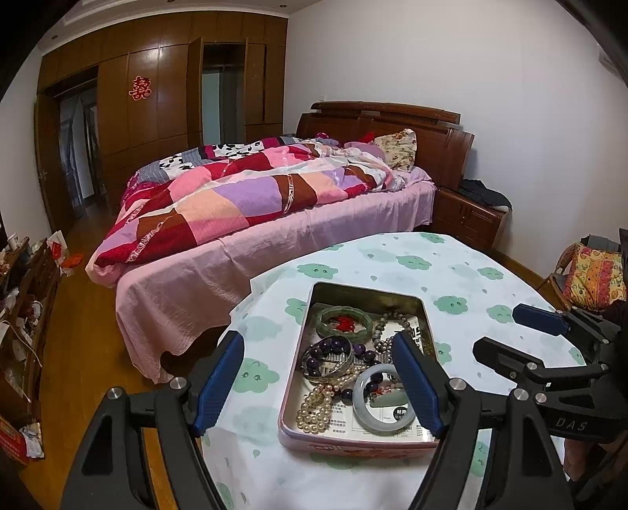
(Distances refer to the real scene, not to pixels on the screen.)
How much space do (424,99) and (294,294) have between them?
7.018 ft

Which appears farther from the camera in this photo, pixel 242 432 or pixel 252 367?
pixel 252 367

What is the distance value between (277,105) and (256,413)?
3723 millimetres

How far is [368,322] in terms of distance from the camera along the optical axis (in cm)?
29.4

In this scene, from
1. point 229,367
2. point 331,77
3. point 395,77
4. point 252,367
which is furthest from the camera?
point 331,77

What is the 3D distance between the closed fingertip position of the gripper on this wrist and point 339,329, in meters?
0.158

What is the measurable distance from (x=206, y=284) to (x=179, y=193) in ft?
1.440

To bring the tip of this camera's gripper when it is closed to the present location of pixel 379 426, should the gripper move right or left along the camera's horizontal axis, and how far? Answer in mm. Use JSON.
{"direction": "right", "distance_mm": 58}

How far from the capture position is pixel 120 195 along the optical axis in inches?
83.43

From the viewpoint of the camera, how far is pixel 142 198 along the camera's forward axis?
935 millimetres

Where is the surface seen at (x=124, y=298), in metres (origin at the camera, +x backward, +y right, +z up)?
(-0.565, -0.589, -0.085)

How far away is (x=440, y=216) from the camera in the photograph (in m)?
1.539

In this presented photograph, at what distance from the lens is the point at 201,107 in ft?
6.793

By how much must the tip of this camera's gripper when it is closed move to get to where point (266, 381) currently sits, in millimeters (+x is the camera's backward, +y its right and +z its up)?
(-99, -52, -80)

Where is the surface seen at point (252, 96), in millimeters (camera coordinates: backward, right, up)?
(-2542, -859, 2340)

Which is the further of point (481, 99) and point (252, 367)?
point (481, 99)

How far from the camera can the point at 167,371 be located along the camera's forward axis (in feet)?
2.532

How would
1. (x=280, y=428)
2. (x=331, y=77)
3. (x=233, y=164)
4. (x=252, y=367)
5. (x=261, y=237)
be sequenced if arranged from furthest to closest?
1. (x=331, y=77)
2. (x=233, y=164)
3. (x=261, y=237)
4. (x=252, y=367)
5. (x=280, y=428)

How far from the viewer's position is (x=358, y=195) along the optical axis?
1201mm

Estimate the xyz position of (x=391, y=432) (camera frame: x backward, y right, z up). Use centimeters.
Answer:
(-18.7, 7.2, -15.7)

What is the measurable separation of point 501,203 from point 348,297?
164.4 cm

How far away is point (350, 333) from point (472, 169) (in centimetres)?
192.8

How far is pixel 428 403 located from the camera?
0.234 feet

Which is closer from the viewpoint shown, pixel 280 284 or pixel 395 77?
pixel 280 284

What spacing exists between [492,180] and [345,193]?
1.290 meters

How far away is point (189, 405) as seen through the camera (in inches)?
2.60

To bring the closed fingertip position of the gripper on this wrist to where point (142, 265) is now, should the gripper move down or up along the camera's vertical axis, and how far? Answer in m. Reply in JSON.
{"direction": "up", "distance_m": 0.053}
